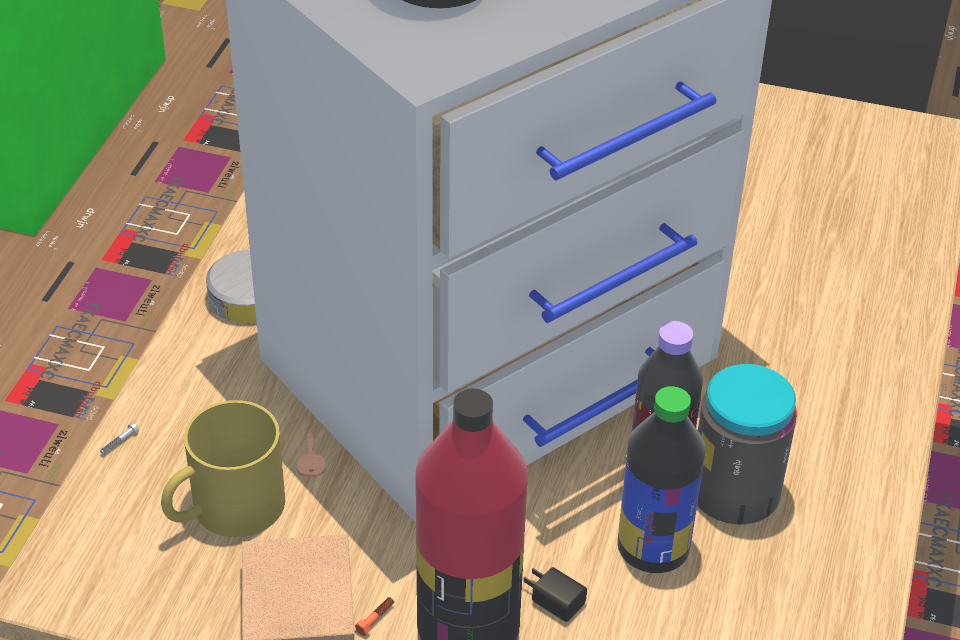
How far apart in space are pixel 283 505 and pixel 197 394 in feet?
0.581

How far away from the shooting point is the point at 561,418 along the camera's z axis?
5.495 ft

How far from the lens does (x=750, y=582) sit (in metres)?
1.609

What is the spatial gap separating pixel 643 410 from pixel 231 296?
46.5cm

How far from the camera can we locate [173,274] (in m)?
2.853

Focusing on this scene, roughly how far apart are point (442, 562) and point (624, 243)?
1.139 ft

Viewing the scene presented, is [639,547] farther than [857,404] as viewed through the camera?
No

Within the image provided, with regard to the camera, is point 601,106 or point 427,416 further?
point 427,416

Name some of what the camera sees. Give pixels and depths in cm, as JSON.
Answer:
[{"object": "mug", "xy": [231, 489], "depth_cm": 159.1}, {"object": "bolt", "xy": [373, 617], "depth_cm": 156.1}]

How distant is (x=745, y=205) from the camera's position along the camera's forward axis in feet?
6.555

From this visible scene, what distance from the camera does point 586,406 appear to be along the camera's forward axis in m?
1.691

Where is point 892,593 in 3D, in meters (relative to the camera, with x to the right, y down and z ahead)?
(0.372, 0.247, 1.602)

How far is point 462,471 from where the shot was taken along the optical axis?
134.9cm

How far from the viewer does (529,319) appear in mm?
1548

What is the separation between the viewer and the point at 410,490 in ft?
5.352

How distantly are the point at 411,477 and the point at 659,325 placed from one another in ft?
0.922

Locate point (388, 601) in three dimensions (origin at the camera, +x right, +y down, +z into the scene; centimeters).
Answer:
(-8.1, 25.0, 157.4)

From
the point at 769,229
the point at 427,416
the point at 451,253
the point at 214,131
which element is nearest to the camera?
the point at 451,253
